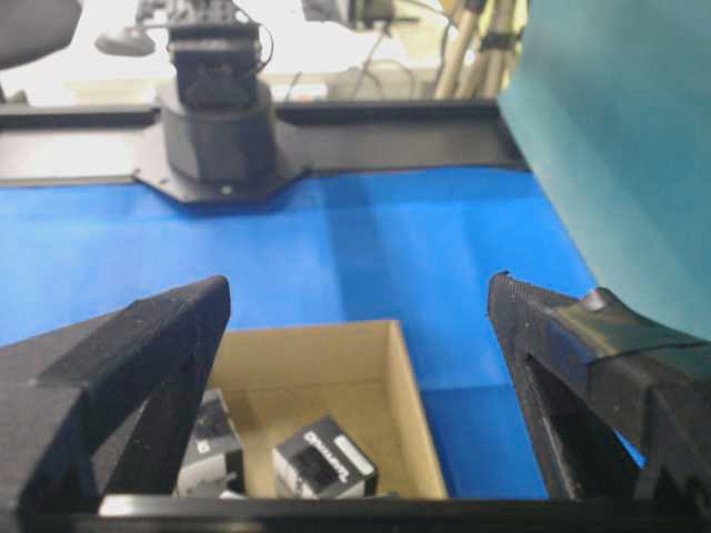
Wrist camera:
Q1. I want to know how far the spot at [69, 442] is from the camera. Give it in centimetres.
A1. 8.4cm.

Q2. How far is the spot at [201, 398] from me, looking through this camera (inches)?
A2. 5.6in.

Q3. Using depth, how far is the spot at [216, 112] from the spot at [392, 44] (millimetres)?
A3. 554mm.

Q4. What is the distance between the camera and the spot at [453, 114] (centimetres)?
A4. 99.6cm.

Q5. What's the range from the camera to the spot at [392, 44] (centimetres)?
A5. 124.3cm.

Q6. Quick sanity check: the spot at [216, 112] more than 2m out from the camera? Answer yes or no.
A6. No.

